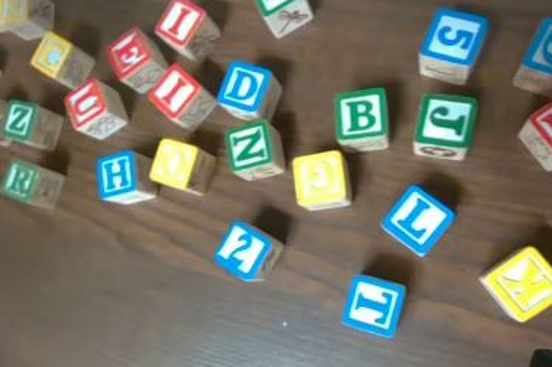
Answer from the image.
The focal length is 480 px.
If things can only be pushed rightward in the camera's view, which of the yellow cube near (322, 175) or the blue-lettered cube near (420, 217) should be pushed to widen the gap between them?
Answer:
The blue-lettered cube
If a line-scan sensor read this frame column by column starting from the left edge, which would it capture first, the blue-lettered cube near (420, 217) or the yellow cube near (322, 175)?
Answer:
The yellow cube
